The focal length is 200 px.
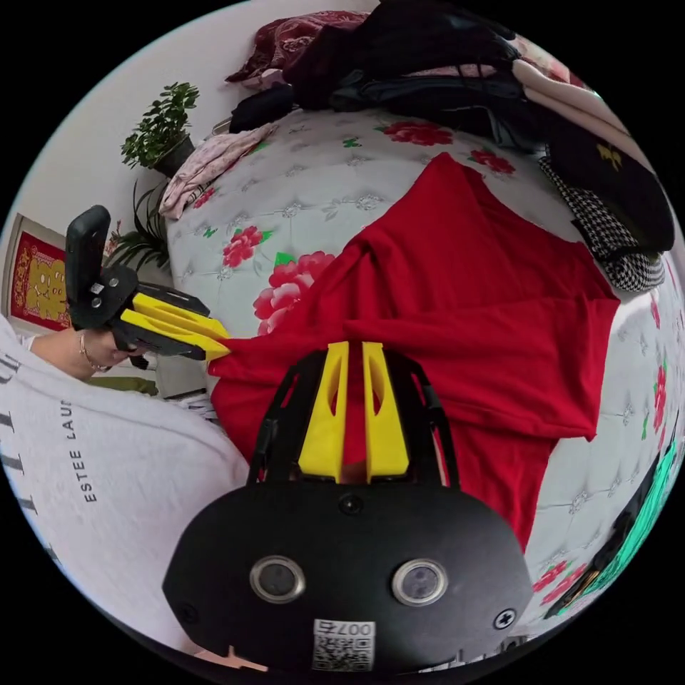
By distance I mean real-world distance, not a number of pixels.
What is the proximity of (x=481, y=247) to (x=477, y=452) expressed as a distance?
7.64 inches

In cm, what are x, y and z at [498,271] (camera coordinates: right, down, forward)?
(15.2, -7.6, 15.2)

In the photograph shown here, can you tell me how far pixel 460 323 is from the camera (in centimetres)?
14.0

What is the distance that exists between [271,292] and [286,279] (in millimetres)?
24

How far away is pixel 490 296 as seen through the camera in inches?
5.98

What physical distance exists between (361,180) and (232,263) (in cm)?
22.2

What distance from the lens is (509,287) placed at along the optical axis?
0.484 ft

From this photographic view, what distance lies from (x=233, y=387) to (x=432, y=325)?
0.212m

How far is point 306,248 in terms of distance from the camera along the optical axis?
0.224 meters

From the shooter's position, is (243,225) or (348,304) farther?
(243,225)

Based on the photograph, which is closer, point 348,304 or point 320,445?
point 320,445

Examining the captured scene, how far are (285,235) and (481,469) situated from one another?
0.342 metres

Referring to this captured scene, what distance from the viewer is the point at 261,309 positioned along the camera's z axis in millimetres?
223

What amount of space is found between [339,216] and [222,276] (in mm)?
187

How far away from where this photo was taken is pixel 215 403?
0.208 meters

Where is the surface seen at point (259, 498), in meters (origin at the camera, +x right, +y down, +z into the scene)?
(-0.024, 0.042, 0.044)

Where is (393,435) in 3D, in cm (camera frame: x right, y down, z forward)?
(1.8, 3.1, 6.7)

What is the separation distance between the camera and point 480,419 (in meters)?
0.133

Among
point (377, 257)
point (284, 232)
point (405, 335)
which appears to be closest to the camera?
point (405, 335)

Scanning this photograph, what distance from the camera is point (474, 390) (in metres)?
0.135

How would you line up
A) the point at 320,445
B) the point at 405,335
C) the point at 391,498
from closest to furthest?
the point at 391,498 < the point at 320,445 < the point at 405,335

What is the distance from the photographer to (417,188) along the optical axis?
0.587 ft
